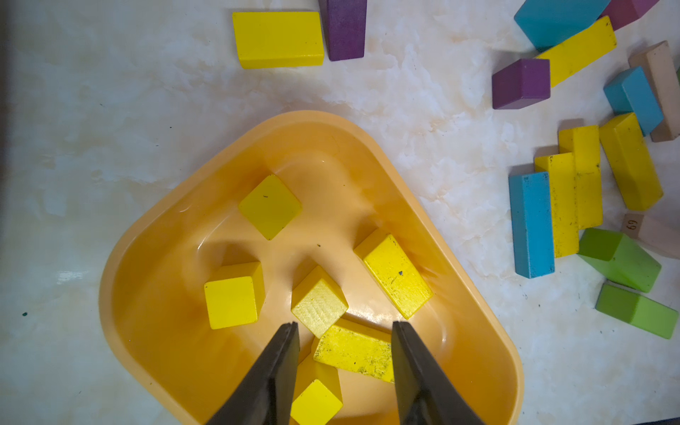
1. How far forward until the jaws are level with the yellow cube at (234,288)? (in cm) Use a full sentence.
The approach-axis offset between the TCP and the yellow cube at (234,288) is 5.1 centimeters.
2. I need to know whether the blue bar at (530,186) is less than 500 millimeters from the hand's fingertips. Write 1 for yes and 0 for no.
1
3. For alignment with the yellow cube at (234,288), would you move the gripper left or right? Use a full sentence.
With the gripper as reference, the yellow cube at (234,288) sits to the left.
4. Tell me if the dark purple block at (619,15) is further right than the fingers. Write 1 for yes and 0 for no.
1
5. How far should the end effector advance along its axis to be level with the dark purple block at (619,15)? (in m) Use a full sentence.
Moving straight along its axis, the tool tip reaches the level of the dark purple block at (619,15) after 0.203 meters.
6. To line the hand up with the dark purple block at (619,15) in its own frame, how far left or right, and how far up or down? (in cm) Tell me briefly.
The gripper should go 25.4 centimeters right and 13.4 centimeters up.
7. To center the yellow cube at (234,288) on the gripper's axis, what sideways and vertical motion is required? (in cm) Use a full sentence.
It's 6.9 centimeters left and 2.6 centimeters down in the gripper's frame.
